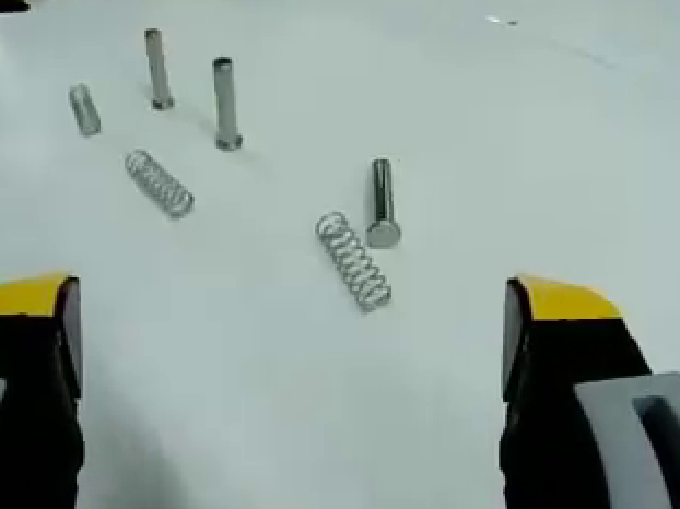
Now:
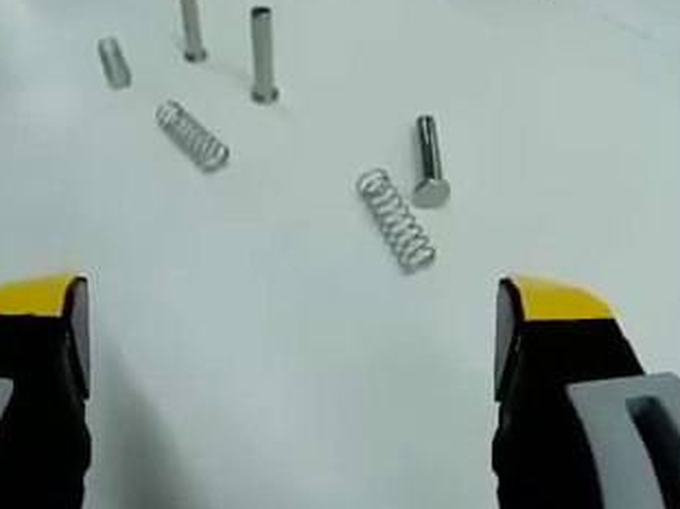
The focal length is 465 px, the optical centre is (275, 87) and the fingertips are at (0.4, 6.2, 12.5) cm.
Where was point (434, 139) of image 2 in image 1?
[388, 182]
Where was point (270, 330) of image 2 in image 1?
[233, 369]
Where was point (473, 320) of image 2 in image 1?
[430, 353]
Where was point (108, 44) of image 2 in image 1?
[78, 92]
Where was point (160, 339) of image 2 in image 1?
[132, 377]
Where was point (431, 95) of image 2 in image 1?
[390, 136]
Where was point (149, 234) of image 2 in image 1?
[119, 279]
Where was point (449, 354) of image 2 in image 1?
[410, 386]
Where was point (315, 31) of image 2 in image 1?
[281, 75]
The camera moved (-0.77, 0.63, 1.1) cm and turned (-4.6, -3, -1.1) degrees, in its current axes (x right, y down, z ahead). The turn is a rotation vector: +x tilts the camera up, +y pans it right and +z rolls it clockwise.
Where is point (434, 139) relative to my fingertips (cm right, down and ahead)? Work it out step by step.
Same point in image 1: (388, 182)
Lens distortion: too large to triangulate
Depth by eye ≈ 23.7 cm
Right of the camera ≈ 8.5 cm
Down from the camera ≈ 2.8 cm
Offset = (right, down, depth) − fingertips = (8.5, 2.8, 23.7) − (0.4, 6.2, 12.5) = (8.1, -3.4, 11.2) cm
Would closing now pinch that exact spot? no
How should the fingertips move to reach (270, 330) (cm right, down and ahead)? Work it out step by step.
Same point in image 1: (233, 369)
Lens distortion: too large to triangulate
Depth by eye ≈ 15.9 cm
Right of the camera ≈ -0.2 cm
Down from the camera ≈ 9.2 cm
Offset = (right, down, depth) − fingertips = (-0.2, 9.2, 15.9) − (0.4, 6.2, 12.5) = (-0.6, 3.0, 3.4) cm
Would closing now pinch that exact spot? no
